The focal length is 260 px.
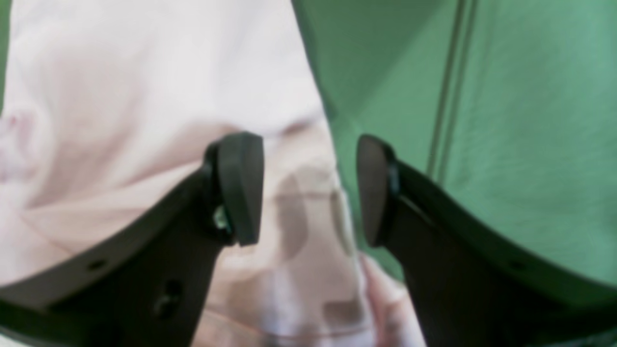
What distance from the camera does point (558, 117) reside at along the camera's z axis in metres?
0.129

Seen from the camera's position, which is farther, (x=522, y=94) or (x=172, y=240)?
(x=522, y=94)

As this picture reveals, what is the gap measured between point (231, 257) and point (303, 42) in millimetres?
123

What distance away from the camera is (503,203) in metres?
0.132

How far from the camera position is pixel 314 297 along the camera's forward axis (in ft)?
0.465

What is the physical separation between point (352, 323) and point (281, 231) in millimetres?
62

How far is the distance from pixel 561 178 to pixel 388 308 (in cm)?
10.7

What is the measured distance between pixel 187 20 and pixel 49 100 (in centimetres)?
9.3

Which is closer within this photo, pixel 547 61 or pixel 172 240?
pixel 172 240

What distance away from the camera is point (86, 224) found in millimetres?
149

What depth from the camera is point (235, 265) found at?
144 mm

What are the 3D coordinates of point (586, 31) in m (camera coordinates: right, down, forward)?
(0.137, -0.071, 0.127)

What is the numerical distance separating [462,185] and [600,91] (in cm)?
8.0

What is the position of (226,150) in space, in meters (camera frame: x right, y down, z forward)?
(-0.027, -0.008, 0.088)

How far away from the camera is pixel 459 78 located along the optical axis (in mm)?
134

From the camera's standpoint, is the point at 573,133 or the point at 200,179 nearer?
the point at 200,179

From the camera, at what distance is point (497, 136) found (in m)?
0.132

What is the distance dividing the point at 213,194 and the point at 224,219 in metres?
0.010

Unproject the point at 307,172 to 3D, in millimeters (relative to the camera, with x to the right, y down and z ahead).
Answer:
(-1, -1, 140)

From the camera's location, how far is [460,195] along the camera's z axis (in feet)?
0.440

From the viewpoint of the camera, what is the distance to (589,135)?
0.417ft
